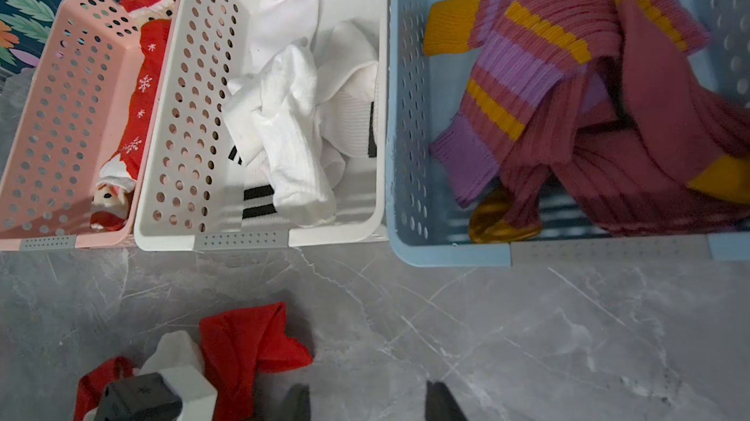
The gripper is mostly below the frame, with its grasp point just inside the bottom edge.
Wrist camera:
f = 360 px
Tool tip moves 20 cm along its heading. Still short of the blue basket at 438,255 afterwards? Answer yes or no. no
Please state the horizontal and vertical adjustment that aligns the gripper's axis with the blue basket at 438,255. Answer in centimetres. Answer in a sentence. The gripper should go 4.3 cm right and 2.7 cm down.
